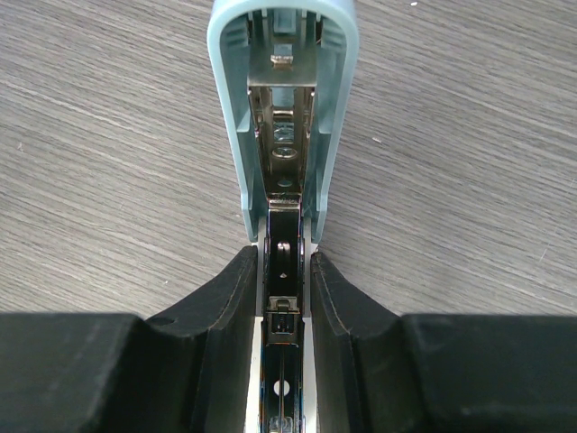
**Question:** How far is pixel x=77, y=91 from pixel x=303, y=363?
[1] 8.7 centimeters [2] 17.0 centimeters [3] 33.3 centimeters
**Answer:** 2

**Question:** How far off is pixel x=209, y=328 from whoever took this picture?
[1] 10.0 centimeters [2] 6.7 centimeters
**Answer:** 2

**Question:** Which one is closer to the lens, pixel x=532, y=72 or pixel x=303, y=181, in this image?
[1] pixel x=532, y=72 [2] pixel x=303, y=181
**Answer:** 2

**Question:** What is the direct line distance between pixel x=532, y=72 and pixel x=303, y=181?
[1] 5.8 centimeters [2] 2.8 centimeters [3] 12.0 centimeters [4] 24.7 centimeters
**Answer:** 3

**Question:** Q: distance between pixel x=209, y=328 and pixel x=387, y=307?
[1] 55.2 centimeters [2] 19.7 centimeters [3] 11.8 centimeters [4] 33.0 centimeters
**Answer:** 3

